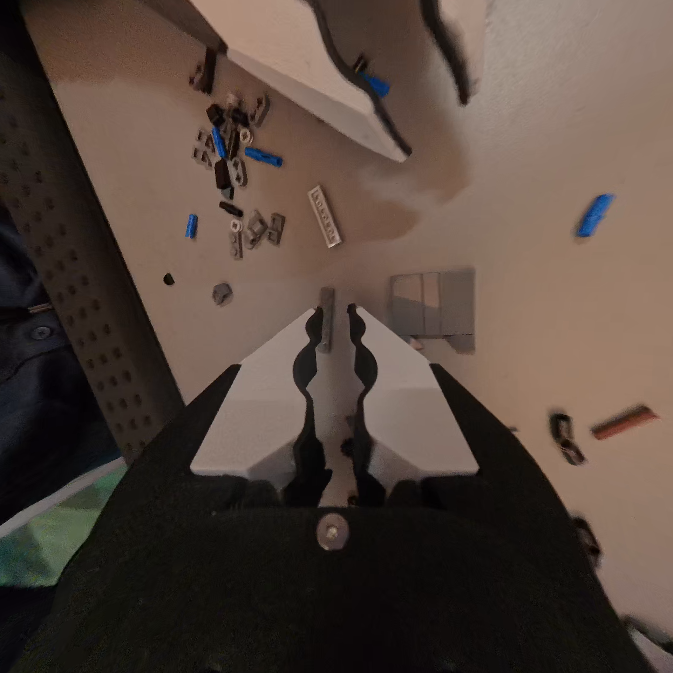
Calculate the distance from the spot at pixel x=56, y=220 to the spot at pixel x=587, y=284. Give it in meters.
Close to 0.362 meters.
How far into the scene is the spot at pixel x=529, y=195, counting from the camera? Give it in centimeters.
About 12.2 centimeters.
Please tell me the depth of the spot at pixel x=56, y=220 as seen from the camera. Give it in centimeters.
Somewhere near 23.1 centimeters.
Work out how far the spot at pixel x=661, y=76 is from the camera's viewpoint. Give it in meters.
It's roughly 0.099 meters from the lens.
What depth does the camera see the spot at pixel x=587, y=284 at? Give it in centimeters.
12.2 centimeters from the camera.
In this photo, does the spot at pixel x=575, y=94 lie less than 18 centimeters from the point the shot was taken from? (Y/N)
Y
